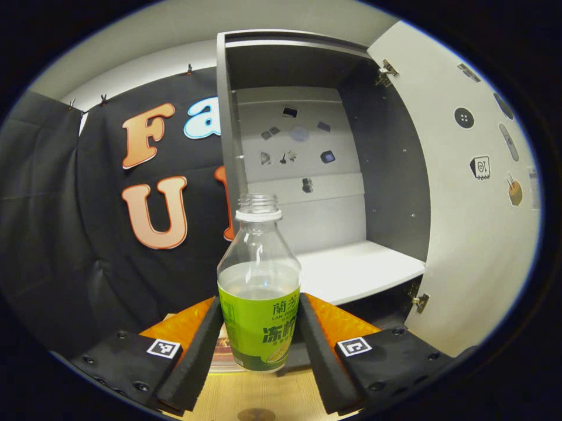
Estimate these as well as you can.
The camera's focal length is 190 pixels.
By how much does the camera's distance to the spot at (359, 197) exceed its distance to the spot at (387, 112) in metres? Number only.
0.208
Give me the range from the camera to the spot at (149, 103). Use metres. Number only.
0.616
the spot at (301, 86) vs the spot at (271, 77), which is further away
spot at (301, 86)
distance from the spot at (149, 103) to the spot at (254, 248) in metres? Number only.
1.039
